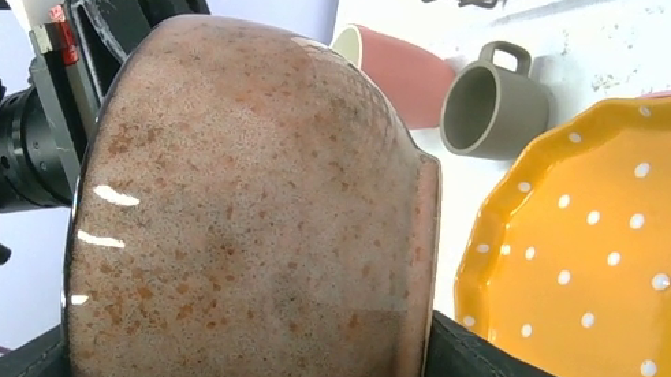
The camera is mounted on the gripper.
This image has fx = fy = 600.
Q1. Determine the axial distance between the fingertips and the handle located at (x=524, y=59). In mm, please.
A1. 294

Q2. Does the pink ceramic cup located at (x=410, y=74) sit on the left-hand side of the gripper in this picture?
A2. no

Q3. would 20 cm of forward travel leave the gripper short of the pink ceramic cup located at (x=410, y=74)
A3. yes

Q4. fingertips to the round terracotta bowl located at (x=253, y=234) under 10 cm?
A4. yes

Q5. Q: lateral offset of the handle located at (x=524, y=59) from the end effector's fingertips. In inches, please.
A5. 7.2 to the right

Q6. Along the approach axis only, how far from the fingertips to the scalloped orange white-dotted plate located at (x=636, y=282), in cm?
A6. 8.6

